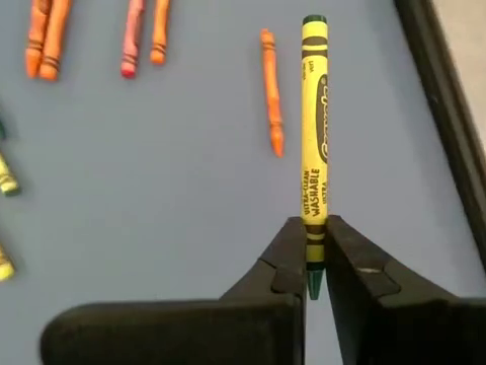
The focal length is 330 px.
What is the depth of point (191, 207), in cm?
23.5
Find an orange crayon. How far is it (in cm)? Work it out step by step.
Location: (266, 35)
Edge pixels: (266, 29), (278, 156)
Apparent span = √((278 - 266)² + (156 - 29)²) = 128 px
Actual span ≈ 9.6 cm
Distance from the camera = focal length × actual span / apparent span = 330 × 9.6 / 128 = 24.8 cm
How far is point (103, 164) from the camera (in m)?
0.226
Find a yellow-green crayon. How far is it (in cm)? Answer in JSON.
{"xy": [314, 24], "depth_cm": 10.2}
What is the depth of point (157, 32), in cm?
23.0
